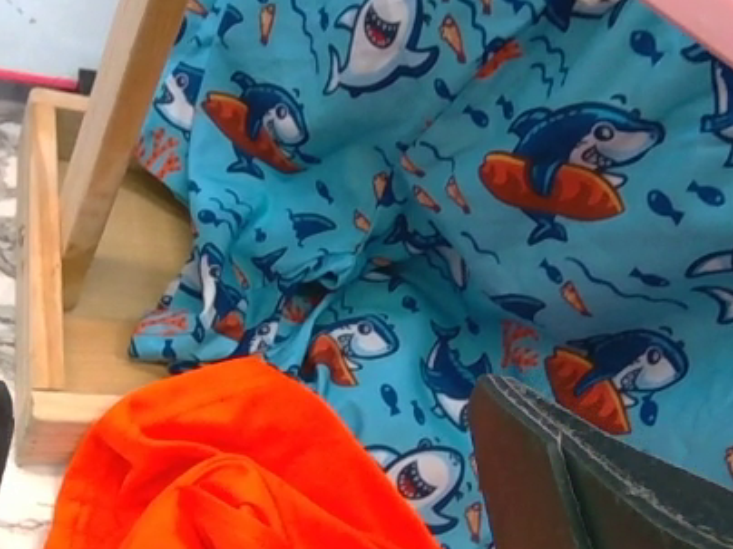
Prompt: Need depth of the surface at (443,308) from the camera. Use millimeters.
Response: 511 mm

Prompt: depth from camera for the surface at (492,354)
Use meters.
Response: 0.50 m

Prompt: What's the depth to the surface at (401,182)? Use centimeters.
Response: 46 cm

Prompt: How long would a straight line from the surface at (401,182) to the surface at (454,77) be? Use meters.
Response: 0.09 m

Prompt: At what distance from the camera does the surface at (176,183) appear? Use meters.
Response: 0.51 m

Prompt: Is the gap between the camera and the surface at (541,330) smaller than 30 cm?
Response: no

